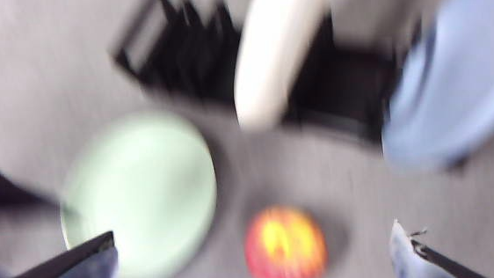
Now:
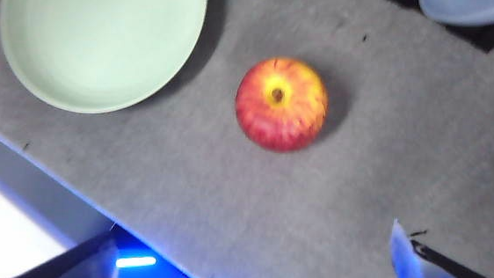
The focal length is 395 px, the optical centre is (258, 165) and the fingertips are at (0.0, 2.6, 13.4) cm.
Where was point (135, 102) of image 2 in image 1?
[171, 273]
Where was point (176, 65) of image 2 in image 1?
[201, 234]
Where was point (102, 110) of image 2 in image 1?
out of view
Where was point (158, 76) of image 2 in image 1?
[187, 247]
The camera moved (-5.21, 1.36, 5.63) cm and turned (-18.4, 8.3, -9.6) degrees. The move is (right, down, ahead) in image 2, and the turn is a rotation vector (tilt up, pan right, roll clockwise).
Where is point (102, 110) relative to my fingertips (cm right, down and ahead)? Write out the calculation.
In image 1: out of view, so can't triangulate
Depth by eye ≈ 35.2 cm
Right of the camera = (x − centre x) × depth / focal length = (102 − 258) × 35.2 / 395 = -13.9 cm
Down from the camera = (y − centre y) × depth / focal length = (110 − 165) × 35.2 / 395 = -4.9 cm
Offset = (right, down, depth) − fingertips = (-13.9, -4.9, 35.2) − (0.0, 2.6, 13.4) = (-13.9, -7.5, 21.8) cm
Would the fingertips close on that exact spot? no
